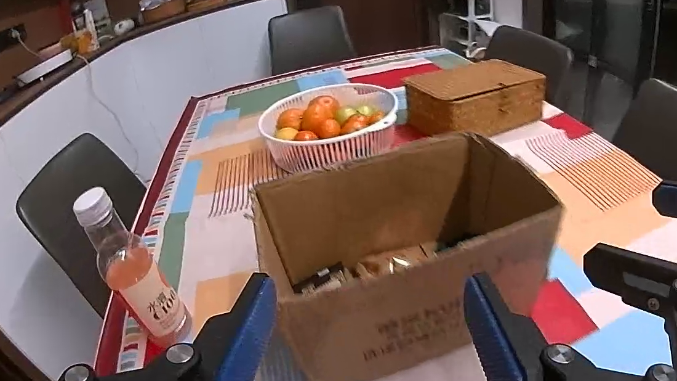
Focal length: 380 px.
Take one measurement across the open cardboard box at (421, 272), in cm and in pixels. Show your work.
True size ≈ 19.9 cm
Opposite edges: (388, 152), (444, 354)
Apparent size = sqrt((444 - 388)^2 + (354 - 152)^2) = 210 px
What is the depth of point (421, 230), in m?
0.427
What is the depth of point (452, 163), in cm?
39.0
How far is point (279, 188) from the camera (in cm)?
34.5
